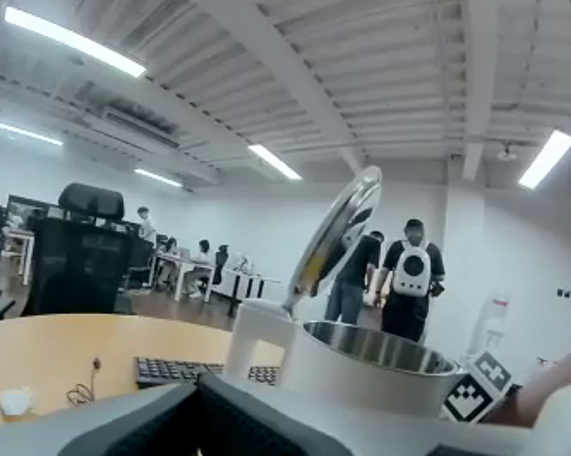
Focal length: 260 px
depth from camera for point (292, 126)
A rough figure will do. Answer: Roughly 356 centimetres.
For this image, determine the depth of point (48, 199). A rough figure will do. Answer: I'd say 325 centimetres.
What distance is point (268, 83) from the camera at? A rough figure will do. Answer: Approximately 270 centimetres.
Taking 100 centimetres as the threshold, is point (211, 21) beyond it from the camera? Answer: Yes.
